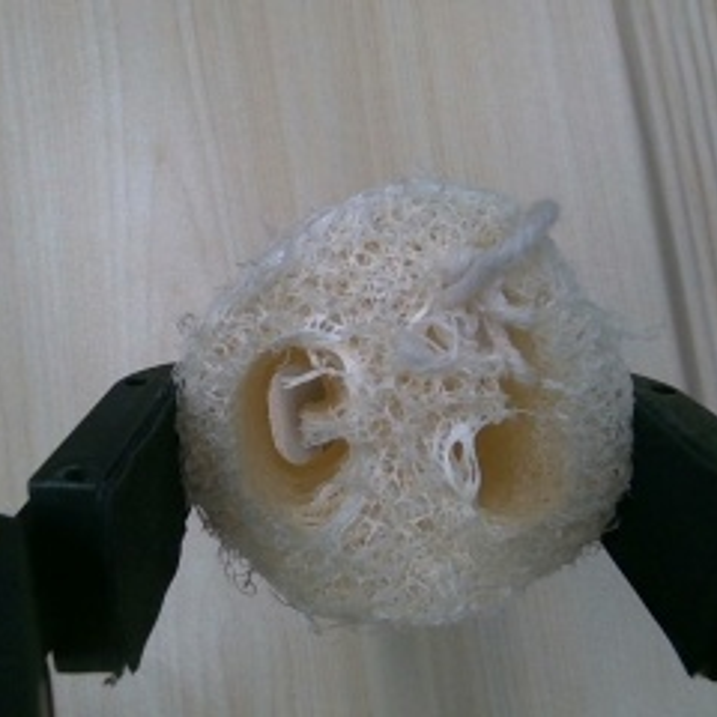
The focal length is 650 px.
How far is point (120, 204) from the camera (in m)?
0.196
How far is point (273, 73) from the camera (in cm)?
19.6
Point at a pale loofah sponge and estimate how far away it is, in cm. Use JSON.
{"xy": [401, 377], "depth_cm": 7.2}
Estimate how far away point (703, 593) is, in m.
0.068
